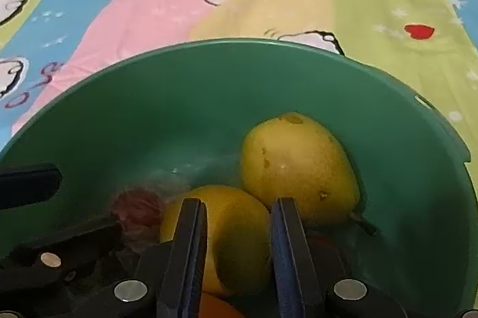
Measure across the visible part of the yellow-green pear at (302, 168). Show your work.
Actual size ≈ 6.5 cm
Endpoints: (242, 142), (360, 193)
Apparent size = √((360 - 242)² + (193 - 142)²) = 129 px
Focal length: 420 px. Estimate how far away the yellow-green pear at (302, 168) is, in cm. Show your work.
Distance from the camera = focal length × actual size / apparent size = 420 × 6.5 / 129 = 21.2 cm
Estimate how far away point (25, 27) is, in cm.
44.7
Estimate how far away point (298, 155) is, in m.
0.195
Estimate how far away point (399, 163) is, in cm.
18.8
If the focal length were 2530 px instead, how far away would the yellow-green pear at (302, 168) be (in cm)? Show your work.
Distance from the camera = focal length × actual size / apparent size = 2530 × 6.5 / 129 = 127.5 cm
